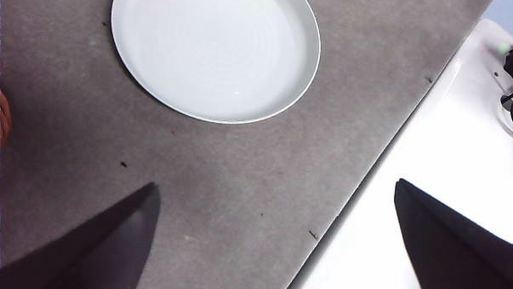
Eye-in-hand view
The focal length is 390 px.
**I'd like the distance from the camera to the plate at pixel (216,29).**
around 14.1 in

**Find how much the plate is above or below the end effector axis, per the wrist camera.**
up by 0.2 in

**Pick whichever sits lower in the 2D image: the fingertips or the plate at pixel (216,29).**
the fingertips

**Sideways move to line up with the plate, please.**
left by 2.3 in

